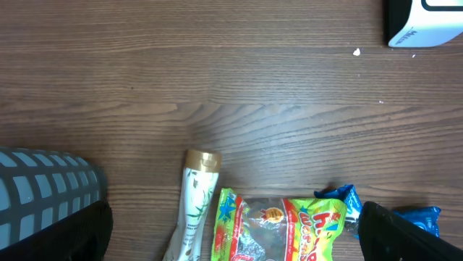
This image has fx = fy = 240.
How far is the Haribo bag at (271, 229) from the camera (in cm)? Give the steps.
Real span ≈ 16.4 cm
Edges: (215, 224), (336, 236)
Span in pixels = sqrt((336 - 215)^2 + (236 - 224)^2) = 122 px
Depth = focal length * real span / span in pixels = 240 * 16.4 / 122 = 32.3 cm
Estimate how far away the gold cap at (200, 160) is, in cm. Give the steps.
Real span ≈ 4.7 cm
Edges: (186, 158), (221, 163)
Span in pixels = sqrt((221 - 186)^2 + (163 - 158)^2) = 35 px
Depth = focal length * real span / span in pixels = 240 * 4.7 / 35 = 32.2 cm
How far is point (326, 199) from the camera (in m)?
0.32
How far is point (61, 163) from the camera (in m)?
0.25
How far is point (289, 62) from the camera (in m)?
0.36
